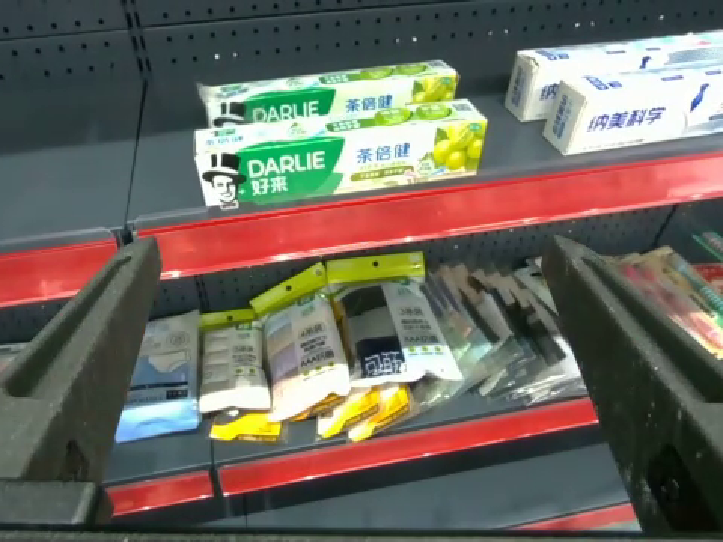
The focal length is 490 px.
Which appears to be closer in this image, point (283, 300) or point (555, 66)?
point (555, 66)

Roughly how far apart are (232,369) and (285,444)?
0.13 metres

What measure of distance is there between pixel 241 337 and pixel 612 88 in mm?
580

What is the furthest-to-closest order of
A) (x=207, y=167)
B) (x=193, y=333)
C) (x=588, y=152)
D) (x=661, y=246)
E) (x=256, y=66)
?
(x=661, y=246) > (x=193, y=333) > (x=256, y=66) > (x=588, y=152) > (x=207, y=167)

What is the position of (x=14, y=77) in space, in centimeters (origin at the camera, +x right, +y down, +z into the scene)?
(-39.6, -22.2, 52.4)

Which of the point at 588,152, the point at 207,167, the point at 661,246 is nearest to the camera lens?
the point at 207,167

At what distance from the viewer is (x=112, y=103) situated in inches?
20.36

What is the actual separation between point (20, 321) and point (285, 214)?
2.109 ft

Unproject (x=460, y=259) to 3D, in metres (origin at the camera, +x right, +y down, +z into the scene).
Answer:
(0.175, -0.020, 0.909)

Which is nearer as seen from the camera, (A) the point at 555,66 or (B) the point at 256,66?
(A) the point at 555,66

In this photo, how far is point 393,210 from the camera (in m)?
0.41

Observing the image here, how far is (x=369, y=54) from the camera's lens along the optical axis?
0.63 metres

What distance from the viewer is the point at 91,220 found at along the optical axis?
14.79 inches

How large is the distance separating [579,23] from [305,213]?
554 mm

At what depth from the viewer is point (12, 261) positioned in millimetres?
351

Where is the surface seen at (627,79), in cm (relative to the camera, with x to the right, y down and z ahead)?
(22.8, -16.6, 45.0)

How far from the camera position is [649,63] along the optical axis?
49.4 centimetres

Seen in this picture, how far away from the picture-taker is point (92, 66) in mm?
541

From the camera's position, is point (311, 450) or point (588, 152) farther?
point (311, 450)

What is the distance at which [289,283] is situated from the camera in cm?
81.7

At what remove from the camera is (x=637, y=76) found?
45.7 centimetres

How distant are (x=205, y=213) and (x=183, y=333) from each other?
1.397 ft

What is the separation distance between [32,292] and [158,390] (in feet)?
1.17
